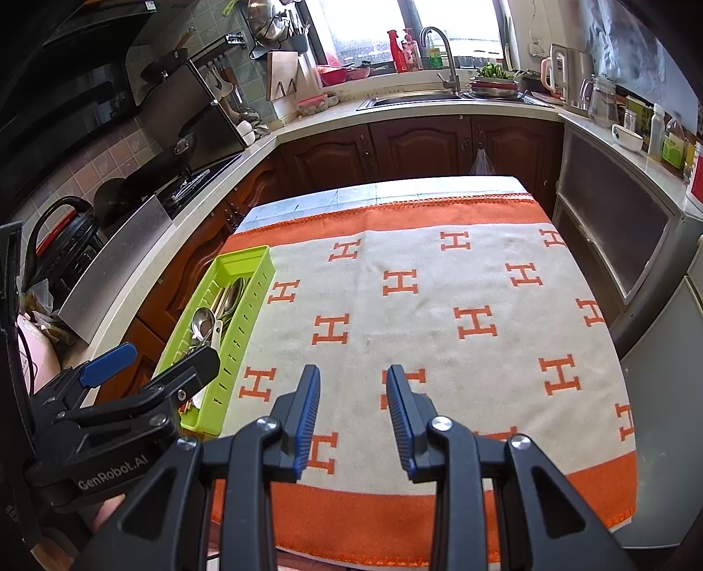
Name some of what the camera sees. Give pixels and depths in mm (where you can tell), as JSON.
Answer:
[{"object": "stove", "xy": [188, 185], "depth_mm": 689}, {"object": "grey appliance", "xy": [623, 228]}, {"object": "tray", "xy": [259, 298], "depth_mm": 385}]

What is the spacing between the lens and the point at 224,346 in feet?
0.98

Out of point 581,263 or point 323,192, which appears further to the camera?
point 581,263

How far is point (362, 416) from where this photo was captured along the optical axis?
25.3 centimetres

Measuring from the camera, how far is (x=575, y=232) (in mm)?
689

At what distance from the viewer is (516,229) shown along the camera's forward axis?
1.219 feet

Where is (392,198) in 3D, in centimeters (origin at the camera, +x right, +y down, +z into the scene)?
(8.1, -21.1, 51.2)

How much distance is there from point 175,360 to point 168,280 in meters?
0.25

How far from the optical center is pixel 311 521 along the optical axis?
187mm

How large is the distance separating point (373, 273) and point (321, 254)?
0.11 meters

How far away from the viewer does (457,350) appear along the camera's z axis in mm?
274

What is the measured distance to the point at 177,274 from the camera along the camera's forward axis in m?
0.51

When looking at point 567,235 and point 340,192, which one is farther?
point 567,235

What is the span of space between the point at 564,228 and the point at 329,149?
0.97 metres

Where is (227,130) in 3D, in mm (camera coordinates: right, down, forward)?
(-455, -627, 754)

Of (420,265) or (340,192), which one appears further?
(340,192)

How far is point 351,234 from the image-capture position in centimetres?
45.4

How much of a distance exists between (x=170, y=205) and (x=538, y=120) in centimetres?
122.5
